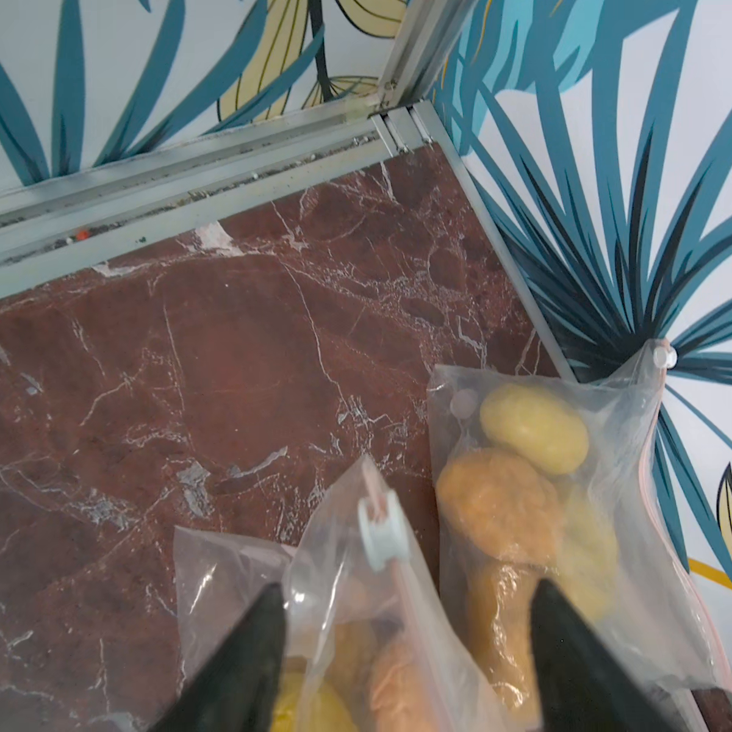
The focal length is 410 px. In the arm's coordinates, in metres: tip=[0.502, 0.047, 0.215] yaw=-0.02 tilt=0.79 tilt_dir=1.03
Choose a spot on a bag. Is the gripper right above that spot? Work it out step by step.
Bag: pixel (537, 446)
Spot straight below the gripper: (272, 503)
Offset right in the picture ≈ 0.157 m
Offset up in the picture ≈ 0.034 m
Picture right, in the arm's axes = (cos(yaw), sin(yaw)) = (cos(-0.02), sin(-0.02)) = (1.000, -0.020)
Picture up, in the arm's axes = (-sin(yaw), cos(yaw)) = (0.020, 1.000)
Move = offset right × picture right + offset up × picture up = 0.157 × (1.000, -0.020) + 0.034 × (0.020, 1.000) = (0.158, 0.031) m
Goal = tip + move = (0.502, 0.047) + (0.158, 0.031) = (0.660, 0.078) m
Length of the move = √(0.158² + 0.031²) = 0.161 m
Lined up (within 0.02 m)? 0.161 ≥ 0.02, so no
